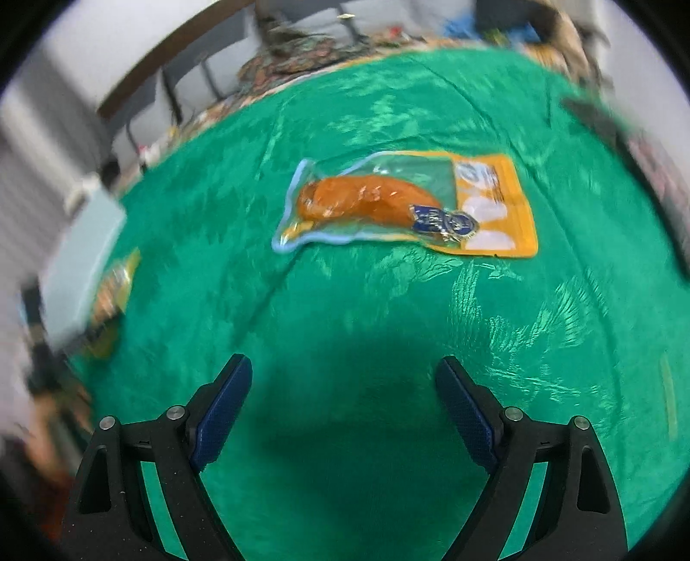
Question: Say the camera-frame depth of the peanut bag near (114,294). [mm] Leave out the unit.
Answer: 239

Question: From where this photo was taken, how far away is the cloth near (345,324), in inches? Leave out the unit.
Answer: 5.2

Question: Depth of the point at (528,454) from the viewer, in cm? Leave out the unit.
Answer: 4.7

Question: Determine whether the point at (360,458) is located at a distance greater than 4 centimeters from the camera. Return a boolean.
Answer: True

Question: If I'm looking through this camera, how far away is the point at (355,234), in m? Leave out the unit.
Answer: 0.159

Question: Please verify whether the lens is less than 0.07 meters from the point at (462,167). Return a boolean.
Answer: False

